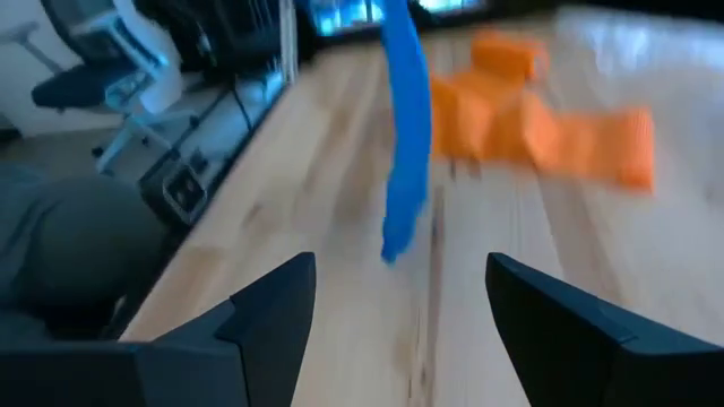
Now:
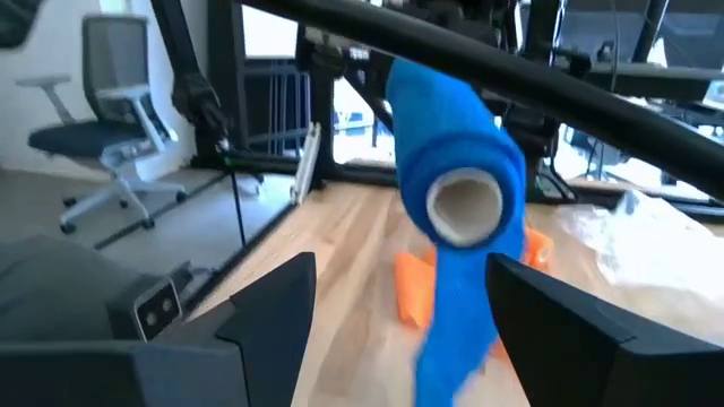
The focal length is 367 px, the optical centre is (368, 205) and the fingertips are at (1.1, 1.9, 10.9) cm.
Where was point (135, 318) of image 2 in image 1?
[167, 197]
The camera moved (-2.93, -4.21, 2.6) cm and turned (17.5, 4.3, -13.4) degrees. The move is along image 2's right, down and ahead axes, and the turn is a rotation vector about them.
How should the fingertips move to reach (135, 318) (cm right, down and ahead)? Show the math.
In image 1: (167, 197)
Lens distortion: small
Corrected for the turn = (167, 197) rotated by (-17.5, -4.3, 13.4) degrees = (119, 259)
Disparity in y = 259 - 318 = -59 px
Pixels from centre = 259 - 205 = 54 px
Depth = (focal length · move down - pixels from centre · move ahead) / disparity = (367 · (-4.21) - 54 · 2.6) / (-59) = (-1545.07 - 140.4) / (-59) = -1685.47 / (-59) = 28.6 cm
Right of the camera ≈ -18.4 cm
Down from the camera ≈ 8.9 cm
Offset = (right, down, depth) - fingertips = (-18.4, 8.9, 28.6) - (1.1, 1.9, 10.9) = (-19.5, 7.0, 17.7) cm
Would closing now pinch that exact spot? no
